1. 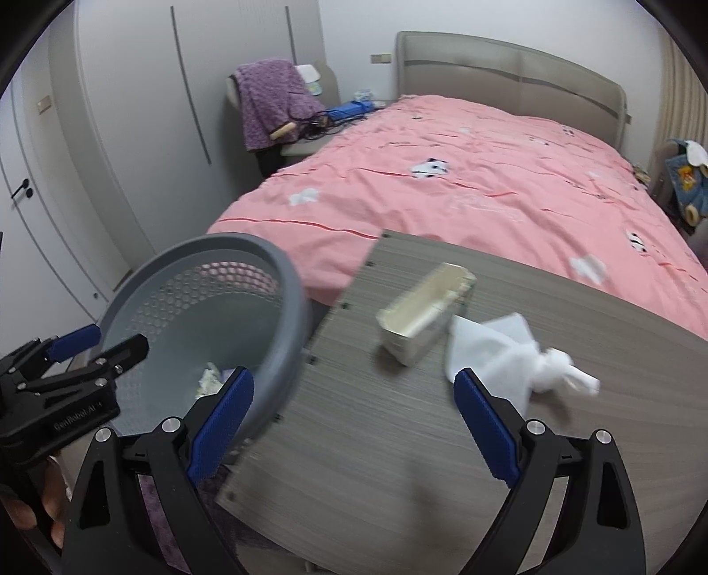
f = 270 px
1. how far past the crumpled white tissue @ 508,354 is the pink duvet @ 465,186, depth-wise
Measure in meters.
0.353
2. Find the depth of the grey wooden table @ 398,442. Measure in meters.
0.158
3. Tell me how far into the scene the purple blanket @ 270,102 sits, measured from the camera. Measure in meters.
0.919
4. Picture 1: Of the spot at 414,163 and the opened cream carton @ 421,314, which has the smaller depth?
opened cream carton @ 421,314
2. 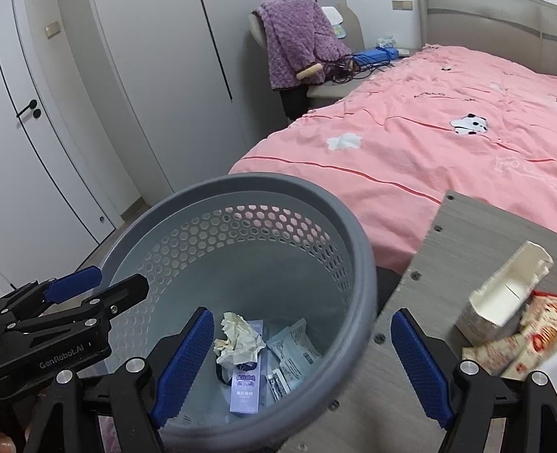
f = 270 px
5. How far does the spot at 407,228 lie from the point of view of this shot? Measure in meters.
0.338
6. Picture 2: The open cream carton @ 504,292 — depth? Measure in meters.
0.118
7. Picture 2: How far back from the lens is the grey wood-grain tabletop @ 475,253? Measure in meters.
0.180
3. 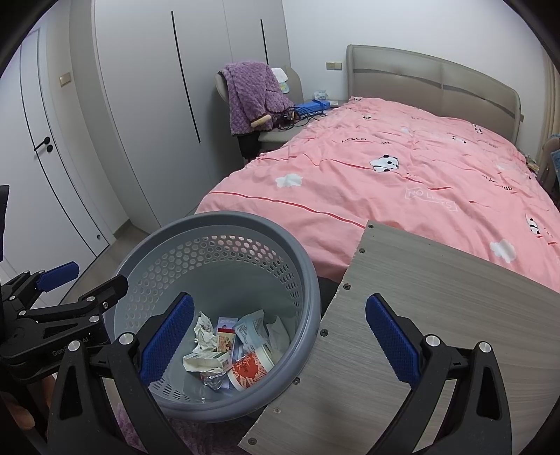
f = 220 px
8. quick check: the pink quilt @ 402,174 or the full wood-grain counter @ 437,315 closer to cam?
full wood-grain counter
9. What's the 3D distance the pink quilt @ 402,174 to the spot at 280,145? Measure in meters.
0.776
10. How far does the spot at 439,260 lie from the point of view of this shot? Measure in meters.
0.220
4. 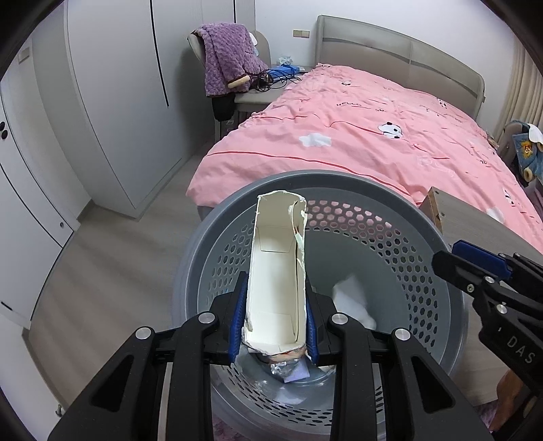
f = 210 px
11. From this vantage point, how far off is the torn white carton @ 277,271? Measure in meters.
0.098
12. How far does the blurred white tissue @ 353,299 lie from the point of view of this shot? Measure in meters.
0.279
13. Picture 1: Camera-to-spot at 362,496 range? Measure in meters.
0.135
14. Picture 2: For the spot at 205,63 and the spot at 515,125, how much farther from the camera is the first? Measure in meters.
0.683
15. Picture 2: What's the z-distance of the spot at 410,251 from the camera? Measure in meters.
0.326
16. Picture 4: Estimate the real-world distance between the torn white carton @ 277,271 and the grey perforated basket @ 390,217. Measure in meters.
0.184
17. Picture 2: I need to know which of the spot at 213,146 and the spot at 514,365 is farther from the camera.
spot at 213,146
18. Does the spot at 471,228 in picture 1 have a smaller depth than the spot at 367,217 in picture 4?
no
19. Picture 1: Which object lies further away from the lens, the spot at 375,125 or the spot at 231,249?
spot at 375,125
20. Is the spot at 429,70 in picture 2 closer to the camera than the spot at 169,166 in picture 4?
yes
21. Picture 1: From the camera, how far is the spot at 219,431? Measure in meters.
0.075
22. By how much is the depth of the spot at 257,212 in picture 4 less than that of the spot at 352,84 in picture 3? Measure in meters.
1.507
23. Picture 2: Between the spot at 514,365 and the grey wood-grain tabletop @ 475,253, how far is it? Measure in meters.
0.118
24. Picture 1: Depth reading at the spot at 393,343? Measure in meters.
0.181
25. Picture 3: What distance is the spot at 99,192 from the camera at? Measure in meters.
1.147
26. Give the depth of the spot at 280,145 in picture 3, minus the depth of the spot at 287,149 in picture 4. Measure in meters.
0.683
